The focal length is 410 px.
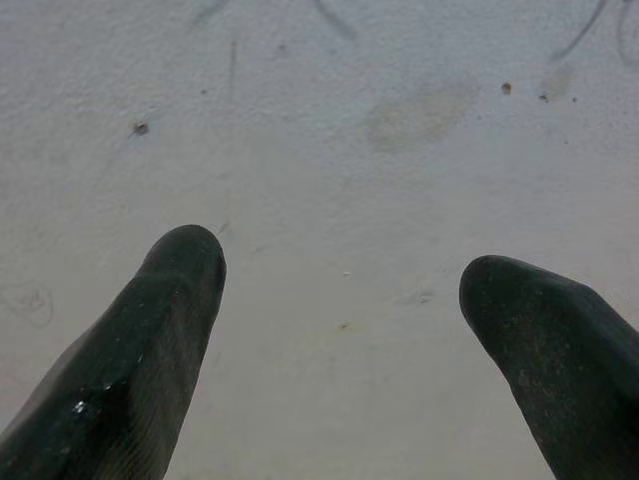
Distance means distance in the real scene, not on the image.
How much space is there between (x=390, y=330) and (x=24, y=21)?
0.32m

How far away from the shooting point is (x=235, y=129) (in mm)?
241

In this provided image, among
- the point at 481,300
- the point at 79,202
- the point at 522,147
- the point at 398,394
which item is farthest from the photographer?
the point at 398,394

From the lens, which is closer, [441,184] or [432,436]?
[441,184]

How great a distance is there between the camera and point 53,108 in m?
0.21

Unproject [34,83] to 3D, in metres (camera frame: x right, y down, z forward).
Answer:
(-0.148, -0.079, 0.208)

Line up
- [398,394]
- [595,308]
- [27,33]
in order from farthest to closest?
[398,394], [27,33], [595,308]

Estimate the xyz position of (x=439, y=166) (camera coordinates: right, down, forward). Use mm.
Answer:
(83, -50, 285)

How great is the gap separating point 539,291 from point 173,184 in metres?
0.22

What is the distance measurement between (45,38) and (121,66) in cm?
3.4

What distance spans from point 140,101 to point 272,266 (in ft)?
0.45

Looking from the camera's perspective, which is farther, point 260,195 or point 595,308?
point 260,195

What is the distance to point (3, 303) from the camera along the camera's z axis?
0.867ft

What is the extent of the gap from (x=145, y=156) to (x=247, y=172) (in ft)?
0.20

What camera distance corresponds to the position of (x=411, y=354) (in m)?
0.38

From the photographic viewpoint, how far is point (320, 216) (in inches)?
11.24

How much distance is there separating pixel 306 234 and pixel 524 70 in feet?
0.59

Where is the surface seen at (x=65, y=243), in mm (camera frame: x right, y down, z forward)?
(-160, 4, 253)

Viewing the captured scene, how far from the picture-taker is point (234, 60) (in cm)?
22.2

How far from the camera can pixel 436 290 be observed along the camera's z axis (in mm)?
347

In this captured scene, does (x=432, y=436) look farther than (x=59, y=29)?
Yes

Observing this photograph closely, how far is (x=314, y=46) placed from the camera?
0.23 m

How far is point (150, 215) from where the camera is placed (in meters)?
0.26
